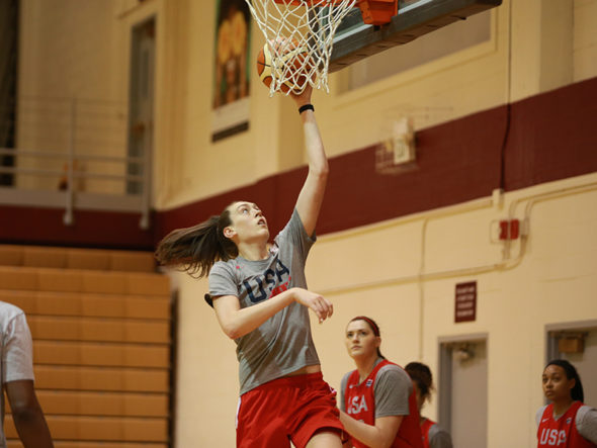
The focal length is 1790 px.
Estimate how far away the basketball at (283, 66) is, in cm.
807.7
